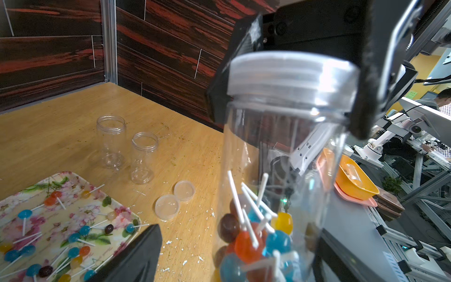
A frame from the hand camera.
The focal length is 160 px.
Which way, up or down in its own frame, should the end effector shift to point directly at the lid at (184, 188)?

To aim directly at the lid at (184, 188), the end effector must shift, in its own frame, down.

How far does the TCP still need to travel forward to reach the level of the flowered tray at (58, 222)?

Still 12.9 centimeters.

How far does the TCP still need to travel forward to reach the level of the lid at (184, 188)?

Still 27.1 centimeters.

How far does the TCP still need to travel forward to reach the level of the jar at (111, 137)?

Still 25.6 centimeters.

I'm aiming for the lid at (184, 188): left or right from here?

left

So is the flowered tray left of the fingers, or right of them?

Left.

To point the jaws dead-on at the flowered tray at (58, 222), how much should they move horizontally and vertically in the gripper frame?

You'd move 30.8 centimeters to the left and 15.7 centimeters down.

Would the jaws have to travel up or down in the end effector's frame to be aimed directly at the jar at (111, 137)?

To aim directly at the jar at (111, 137), the end effector must shift, in its own frame, down.

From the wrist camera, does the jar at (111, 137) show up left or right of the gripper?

Left, I think.

